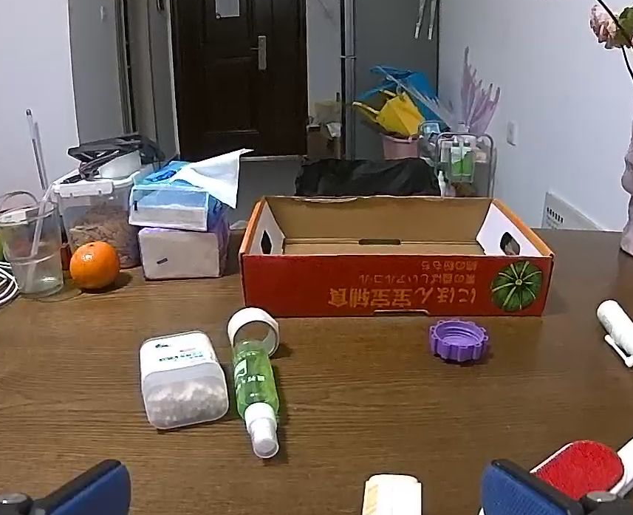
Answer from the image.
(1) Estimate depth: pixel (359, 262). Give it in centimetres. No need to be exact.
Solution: 56 centimetres
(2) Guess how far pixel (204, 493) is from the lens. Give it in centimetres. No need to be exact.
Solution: 35 centimetres
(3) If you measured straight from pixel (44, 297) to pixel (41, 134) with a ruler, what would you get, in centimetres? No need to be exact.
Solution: 248 centimetres
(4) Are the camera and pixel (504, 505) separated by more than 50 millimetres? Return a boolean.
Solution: true
